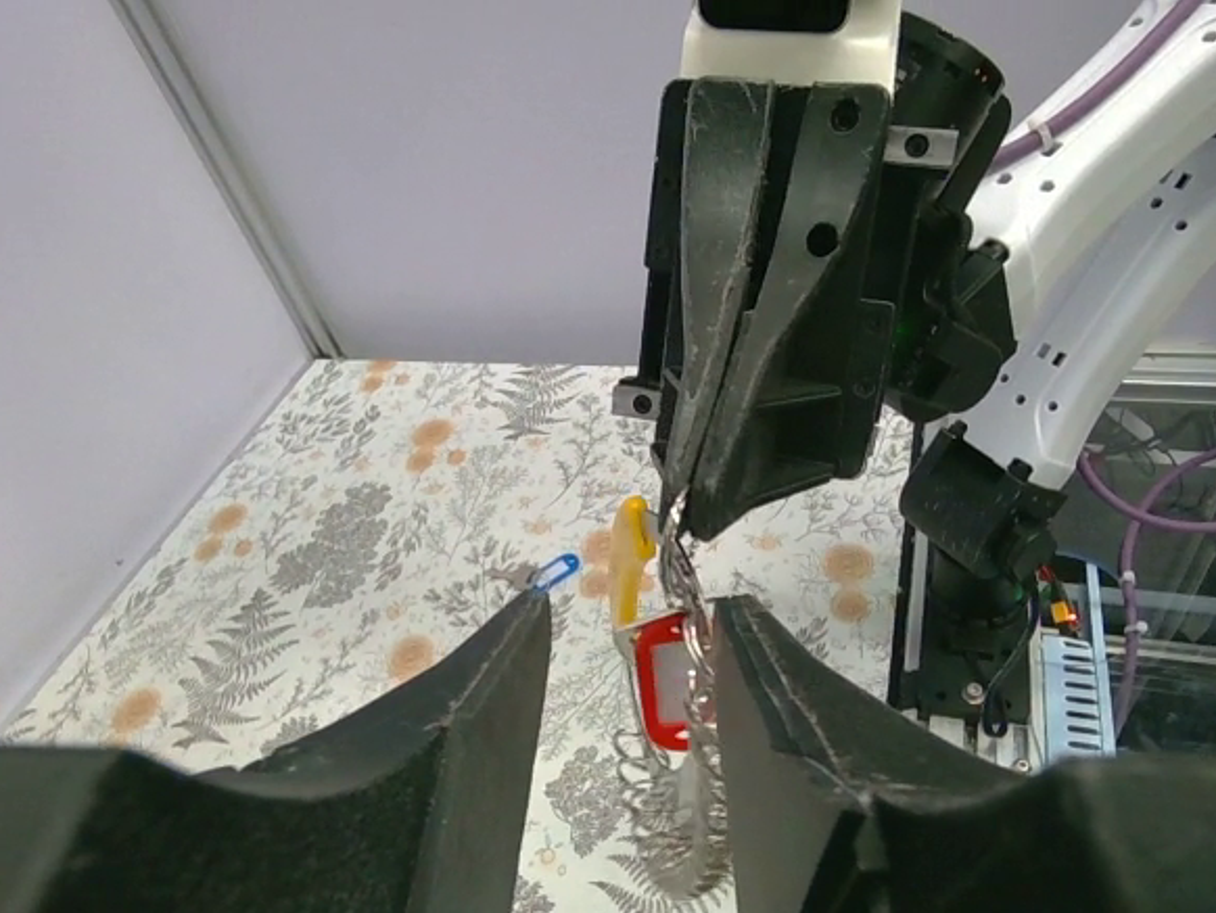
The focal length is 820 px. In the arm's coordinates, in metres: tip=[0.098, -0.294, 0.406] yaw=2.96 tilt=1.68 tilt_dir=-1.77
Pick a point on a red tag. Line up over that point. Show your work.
Red tag: pixel (663, 654)
Spot straight below the gripper: below the picture
Error right in the picture ≈ 0.002 m
Error up in the picture ≈ 0.019 m
Picture right, in the arm's axes = (cos(yaw), sin(yaw)) = (cos(2.96), sin(2.96)) = (-0.984, 0.181)
Picture up, in the arm's axes = (-sin(yaw), cos(yaw)) = (-0.181, -0.984)
Move = error right · picture right + error up · picture up = 0.002 · (-0.984, 0.181) + 0.019 · (-0.181, -0.984) = (-0.005, -0.018) m
Target = tip + move = (0.098, -0.294) + (-0.005, -0.018) = (0.093, -0.312) m
Length of the move = √((-0.005)² + (-0.018)²) = 0.019 m
Lined up before the move (within 0.02 m)? 0.019 < 0.02, so yes
